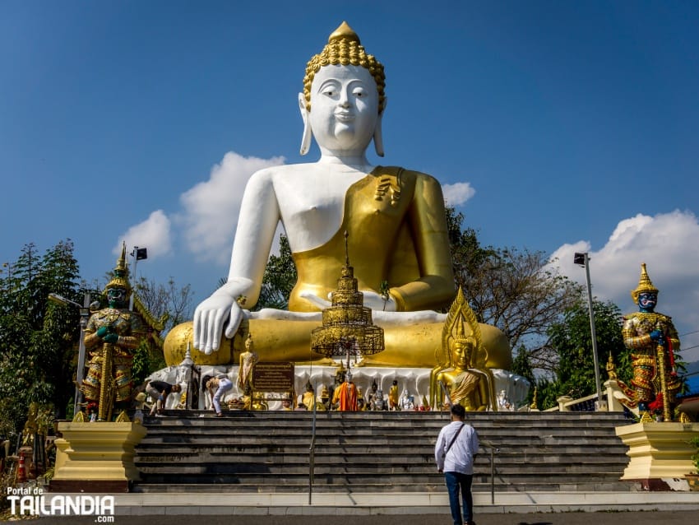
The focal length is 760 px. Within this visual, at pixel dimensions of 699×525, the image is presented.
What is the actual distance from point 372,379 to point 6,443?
25.4 ft

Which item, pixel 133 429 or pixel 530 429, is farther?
pixel 530 429

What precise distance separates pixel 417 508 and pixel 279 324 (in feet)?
27.9

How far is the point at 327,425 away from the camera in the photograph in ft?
35.9

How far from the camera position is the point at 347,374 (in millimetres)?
15125

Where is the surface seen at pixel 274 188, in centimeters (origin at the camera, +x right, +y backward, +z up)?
(-180, -1828, 178)

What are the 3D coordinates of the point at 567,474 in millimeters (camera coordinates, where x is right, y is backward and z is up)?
(2805, -9859, -2730)

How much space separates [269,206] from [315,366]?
4404mm

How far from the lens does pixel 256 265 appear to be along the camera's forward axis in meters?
17.7

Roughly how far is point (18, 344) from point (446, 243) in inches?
540

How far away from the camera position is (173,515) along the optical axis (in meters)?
7.51

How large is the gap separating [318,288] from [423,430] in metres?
6.95

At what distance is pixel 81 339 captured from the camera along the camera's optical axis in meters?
19.2

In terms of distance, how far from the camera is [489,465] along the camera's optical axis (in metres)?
9.89

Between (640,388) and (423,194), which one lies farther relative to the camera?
(423,194)

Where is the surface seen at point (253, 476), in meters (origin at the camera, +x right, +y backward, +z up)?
(-1.20, -9.59, -2.68)

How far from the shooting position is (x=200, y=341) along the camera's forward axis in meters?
15.6

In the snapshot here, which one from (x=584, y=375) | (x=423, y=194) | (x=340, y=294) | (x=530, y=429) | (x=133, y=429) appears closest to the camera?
(x=133, y=429)

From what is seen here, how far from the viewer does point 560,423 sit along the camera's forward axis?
11570 millimetres

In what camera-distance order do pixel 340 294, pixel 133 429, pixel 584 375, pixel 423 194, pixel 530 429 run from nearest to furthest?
pixel 133 429 → pixel 530 429 → pixel 340 294 → pixel 423 194 → pixel 584 375

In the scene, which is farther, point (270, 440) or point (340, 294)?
point (340, 294)

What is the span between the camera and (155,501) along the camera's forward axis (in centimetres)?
806

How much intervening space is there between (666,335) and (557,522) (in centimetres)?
405
